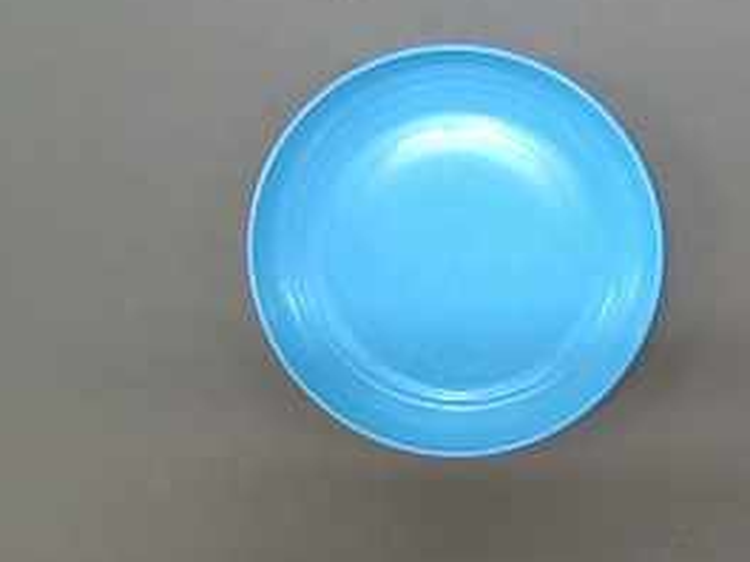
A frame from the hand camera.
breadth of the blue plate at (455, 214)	0.197 meters.
